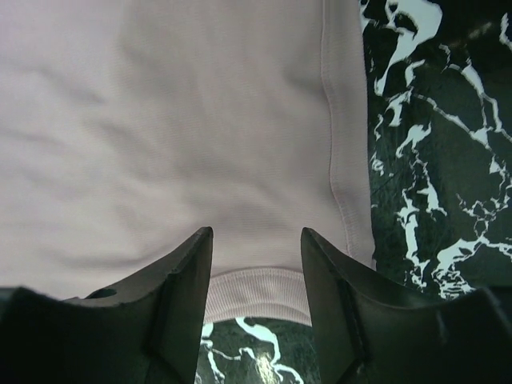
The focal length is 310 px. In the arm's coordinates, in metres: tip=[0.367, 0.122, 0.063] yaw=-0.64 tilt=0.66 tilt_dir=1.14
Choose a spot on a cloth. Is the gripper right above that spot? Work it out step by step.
Cloth: pixel (161, 119)
Spot straight below the gripper: (269, 207)
Gap right in the image ~ -0.067 m
Gap up in the image ~ 0.055 m
Image right, in the arm's axes = (cos(yaw), sin(yaw)) = (cos(-0.64), sin(-0.64)) = (0.802, -0.597)
Image up, in the arm's axes = (-sin(yaw), cos(yaw)) = (0.597, 0.802)
Move = gap right * image right + gap up * image up = -0.067 * (0.802, -0.597) + 0.055 * (0.597, 0.802) = (-0.021, 0.084) m
Target = tip + move = (0.367, 0.122) + (-0.021, 0.084) = (0.346, 0.206) m
Length of the move = sqrt((-0.021)**2 + 0.084**2) = 0.087 m
Lined up (within 0.02 m)? 0.087 >= 0.02, so no
